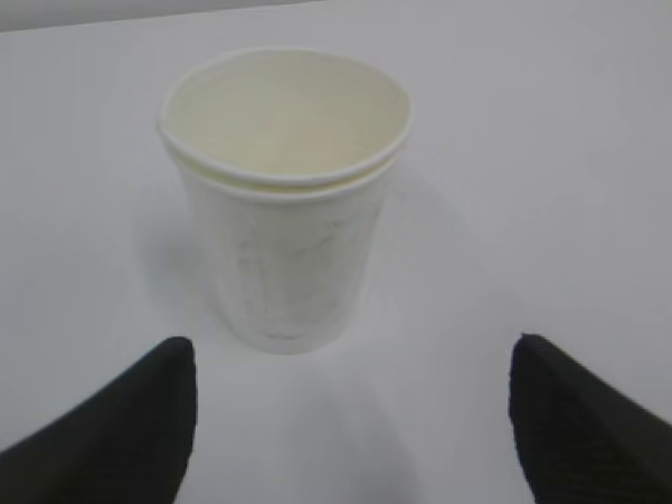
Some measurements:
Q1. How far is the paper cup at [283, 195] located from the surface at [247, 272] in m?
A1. 0.037

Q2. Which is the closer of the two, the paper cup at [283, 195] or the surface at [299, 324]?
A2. paper cup at [283, 195]

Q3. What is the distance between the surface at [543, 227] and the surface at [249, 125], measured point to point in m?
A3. 0.157

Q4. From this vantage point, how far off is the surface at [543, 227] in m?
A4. 0.267

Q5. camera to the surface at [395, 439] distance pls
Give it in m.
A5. 0.185

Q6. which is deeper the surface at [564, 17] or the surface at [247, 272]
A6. surface at [564, 17]

